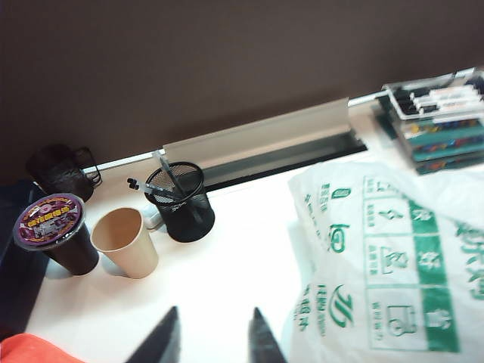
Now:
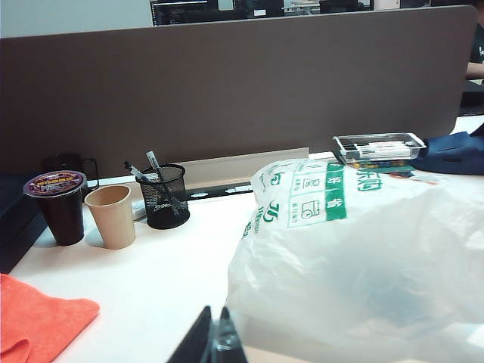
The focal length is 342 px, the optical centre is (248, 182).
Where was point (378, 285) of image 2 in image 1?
out of view
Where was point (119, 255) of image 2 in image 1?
[146, 287]
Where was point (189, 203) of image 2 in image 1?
[209, 195]
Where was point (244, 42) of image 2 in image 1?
out of view
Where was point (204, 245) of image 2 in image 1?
[240, 268]
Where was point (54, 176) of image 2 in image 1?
[45, 207]
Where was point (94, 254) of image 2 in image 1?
[117, 288]
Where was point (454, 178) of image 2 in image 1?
out of view
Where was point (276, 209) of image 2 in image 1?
[348, 304]
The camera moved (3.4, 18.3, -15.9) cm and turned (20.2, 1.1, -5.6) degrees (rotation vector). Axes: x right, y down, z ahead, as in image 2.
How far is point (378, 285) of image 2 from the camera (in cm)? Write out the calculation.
Match in image 1: out of view, so can't triangulate
Estimated depth ≈ 35.0 cm
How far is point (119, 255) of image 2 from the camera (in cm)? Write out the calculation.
Match in image 1: (146, 287)
Lens distortion: small
With the camera's turn undone = (146, 287) rotated by (-20.2, -1.1, 5.6) degrees = (100, 429)
Shift in y = 429 - 255 = 174 px
Pixels from centre = 429 - 182 = 247 px
Depth = (focal length * move down - pixels from centre * move ahead) / shift = (342 * 18.3 - 247 * (-15.9)) / 174 = (6258.6 - (-3927.3)) / 174 = 10185.9 / 174 = 58.5 cm
